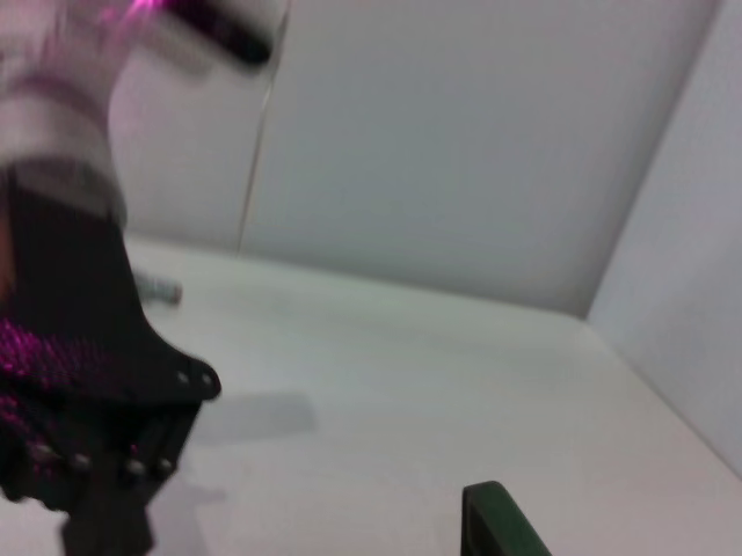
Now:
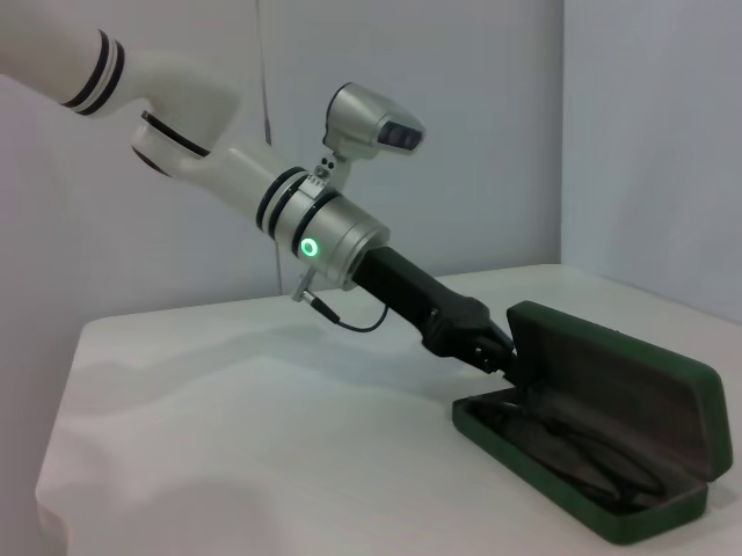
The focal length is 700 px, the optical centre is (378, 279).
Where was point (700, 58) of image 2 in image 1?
out of view
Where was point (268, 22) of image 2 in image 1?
out of view
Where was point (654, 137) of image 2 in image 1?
out of view
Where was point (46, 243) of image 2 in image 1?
out of view
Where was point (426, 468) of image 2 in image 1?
out of view
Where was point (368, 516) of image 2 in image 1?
out of view
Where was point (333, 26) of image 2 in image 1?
out of view
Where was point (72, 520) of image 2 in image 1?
out of view
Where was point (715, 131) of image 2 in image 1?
out of view
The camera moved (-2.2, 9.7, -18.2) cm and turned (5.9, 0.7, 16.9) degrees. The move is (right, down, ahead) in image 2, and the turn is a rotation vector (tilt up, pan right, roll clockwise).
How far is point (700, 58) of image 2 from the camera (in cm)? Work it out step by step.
Match in image 1: out of view, so can't triangulate
Estimated depth ≈ 68.4 cm
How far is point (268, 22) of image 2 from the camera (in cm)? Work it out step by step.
Match in image 1: out of view, so can't triangulate
Estimated depth ≈ 74.9 cm
